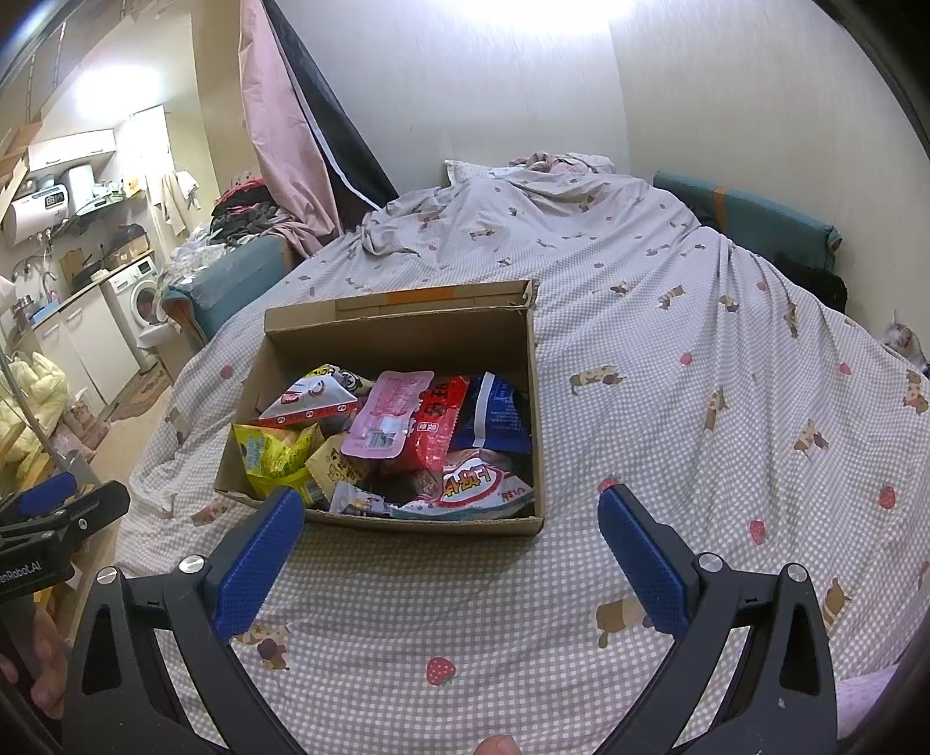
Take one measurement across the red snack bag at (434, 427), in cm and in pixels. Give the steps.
True size ≈ 3.9 cm
Edge pixels: (412, 416), (451, 436)
Size in pixels = √((451 − 412)² + (436 − 416)²) = 44 px
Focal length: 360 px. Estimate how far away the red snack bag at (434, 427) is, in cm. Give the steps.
Distance = focal length × true size ÷ size in pixels = 360 × 3.9 ÷ 44 = 31.9 cm
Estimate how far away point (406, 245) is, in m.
0.950
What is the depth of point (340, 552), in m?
0.288
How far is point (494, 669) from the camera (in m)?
0.191
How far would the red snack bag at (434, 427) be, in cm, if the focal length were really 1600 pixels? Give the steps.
Distance = focal length × true size ÷ size in pixels = 1600 × 3.9 ÷ 44 = 141.8 cm
